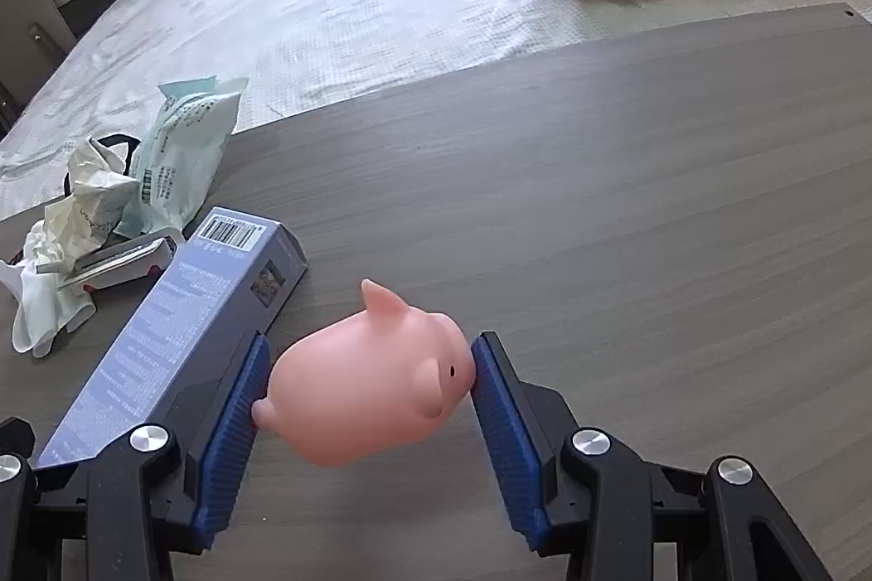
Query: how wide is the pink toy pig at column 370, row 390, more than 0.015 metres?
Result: Yes.
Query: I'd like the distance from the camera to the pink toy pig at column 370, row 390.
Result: 0.100 metres.
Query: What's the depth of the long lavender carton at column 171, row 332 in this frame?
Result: 0.189 metres.
